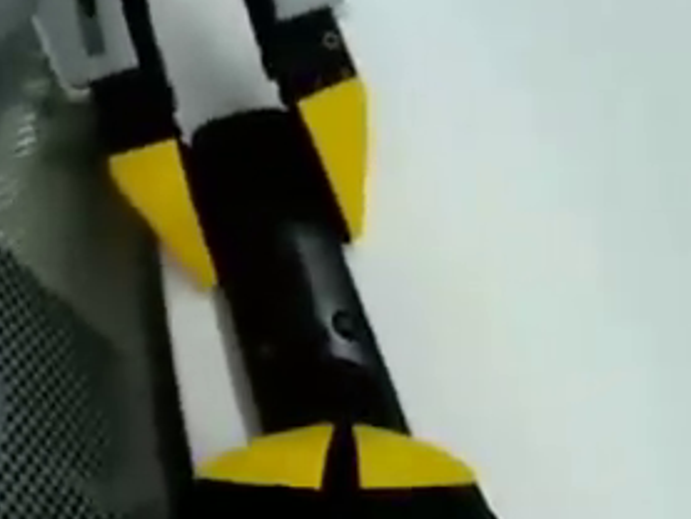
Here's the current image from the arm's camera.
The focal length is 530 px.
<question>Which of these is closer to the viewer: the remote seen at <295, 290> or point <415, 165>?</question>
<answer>remote seen at <295, 290></answer>
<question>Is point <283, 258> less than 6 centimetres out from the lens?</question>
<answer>no</answer>
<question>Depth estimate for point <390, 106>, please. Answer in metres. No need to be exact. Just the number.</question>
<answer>0.20</answer>
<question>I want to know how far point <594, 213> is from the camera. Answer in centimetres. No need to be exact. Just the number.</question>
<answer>18</answer>
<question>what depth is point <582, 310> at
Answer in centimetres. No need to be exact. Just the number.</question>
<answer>16</answer>
